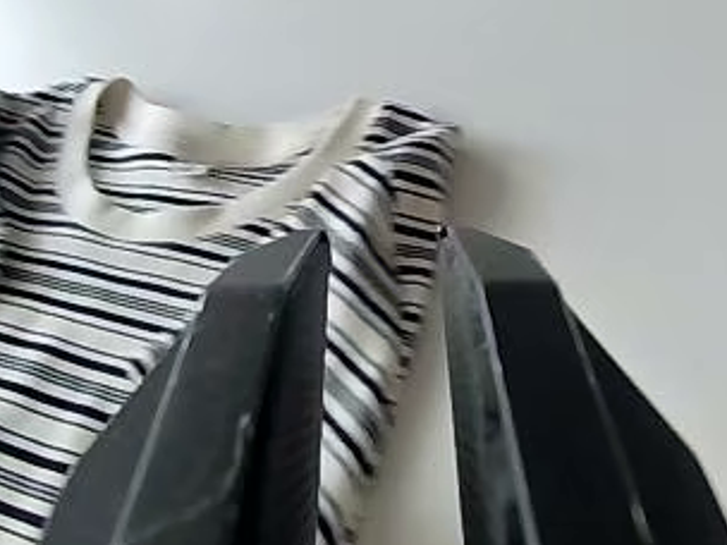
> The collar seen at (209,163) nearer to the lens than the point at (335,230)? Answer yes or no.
no
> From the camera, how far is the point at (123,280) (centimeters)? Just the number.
29.3
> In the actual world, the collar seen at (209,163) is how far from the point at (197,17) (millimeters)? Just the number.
131
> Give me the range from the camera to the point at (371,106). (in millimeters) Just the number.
316
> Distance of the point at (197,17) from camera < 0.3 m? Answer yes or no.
no
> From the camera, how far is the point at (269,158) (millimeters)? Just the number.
321
